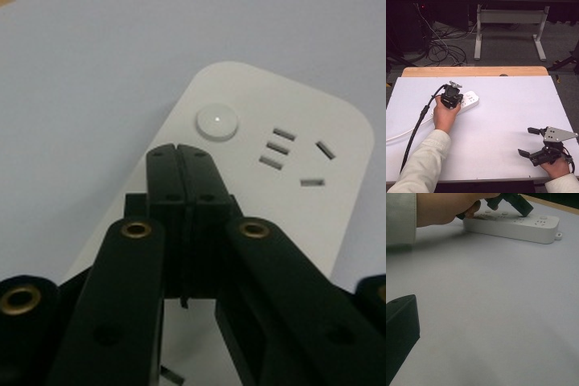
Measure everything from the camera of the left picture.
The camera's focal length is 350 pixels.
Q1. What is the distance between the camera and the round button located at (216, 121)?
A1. about 12.3 centimetres

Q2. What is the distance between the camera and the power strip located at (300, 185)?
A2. about 11.3 centimetres

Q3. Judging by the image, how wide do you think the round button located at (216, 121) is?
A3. about 1.4 centimetres

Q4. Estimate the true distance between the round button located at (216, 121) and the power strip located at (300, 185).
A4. about 3.6 centimetres

